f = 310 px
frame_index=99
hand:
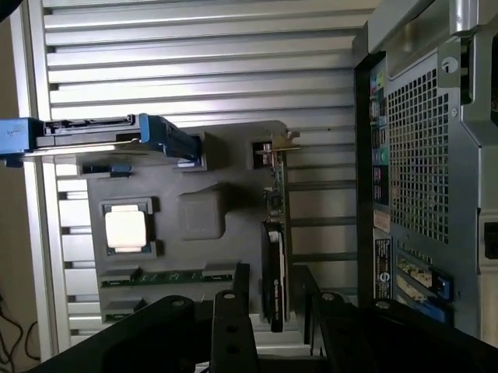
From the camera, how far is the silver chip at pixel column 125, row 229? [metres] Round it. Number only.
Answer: 0.32
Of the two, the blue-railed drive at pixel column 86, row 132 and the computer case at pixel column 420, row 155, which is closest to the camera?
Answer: blue-railed drive
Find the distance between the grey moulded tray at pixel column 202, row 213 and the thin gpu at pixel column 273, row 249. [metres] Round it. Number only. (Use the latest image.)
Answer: 0.09
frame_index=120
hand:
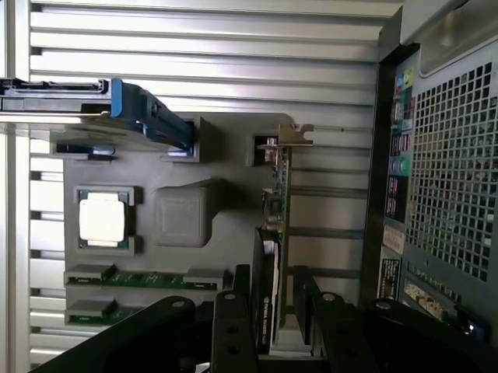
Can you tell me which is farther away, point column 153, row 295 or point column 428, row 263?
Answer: point column 153, row 295
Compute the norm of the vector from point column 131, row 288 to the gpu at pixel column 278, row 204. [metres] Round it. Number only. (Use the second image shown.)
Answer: 0.16
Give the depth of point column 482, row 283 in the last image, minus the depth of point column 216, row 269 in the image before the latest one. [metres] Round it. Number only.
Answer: -0.16
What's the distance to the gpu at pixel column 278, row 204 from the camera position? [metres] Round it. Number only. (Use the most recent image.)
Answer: 0.22
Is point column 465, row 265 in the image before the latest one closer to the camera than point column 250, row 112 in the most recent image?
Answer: yes
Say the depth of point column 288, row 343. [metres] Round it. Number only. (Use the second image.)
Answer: 0.30
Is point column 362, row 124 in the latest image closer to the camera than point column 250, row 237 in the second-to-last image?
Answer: yes
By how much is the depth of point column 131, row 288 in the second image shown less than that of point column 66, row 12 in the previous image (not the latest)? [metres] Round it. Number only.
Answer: 0.06
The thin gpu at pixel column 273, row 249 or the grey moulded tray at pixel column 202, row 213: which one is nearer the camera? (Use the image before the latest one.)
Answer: grey moulded tray
